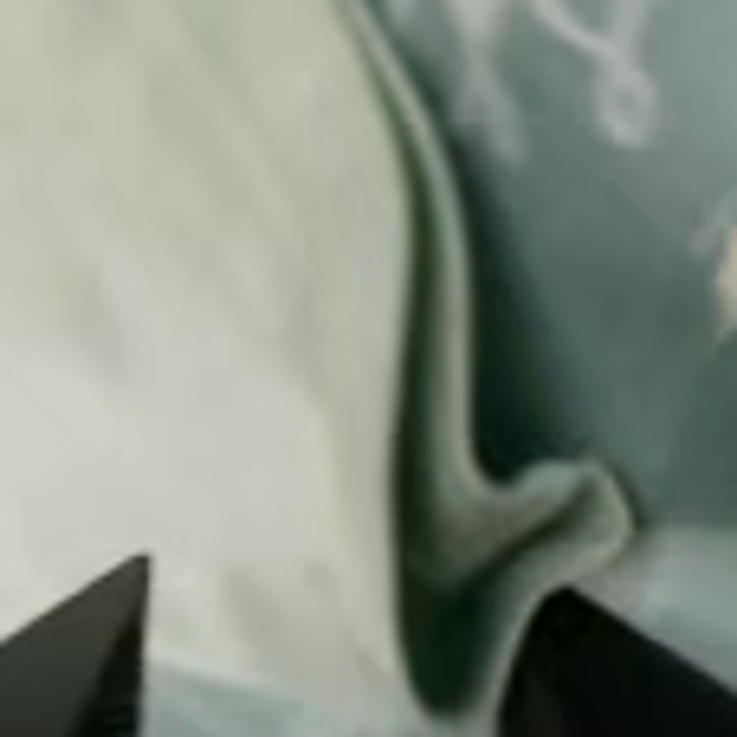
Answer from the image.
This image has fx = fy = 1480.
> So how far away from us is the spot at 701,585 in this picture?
0.176 meters
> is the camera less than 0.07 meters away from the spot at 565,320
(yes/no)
no
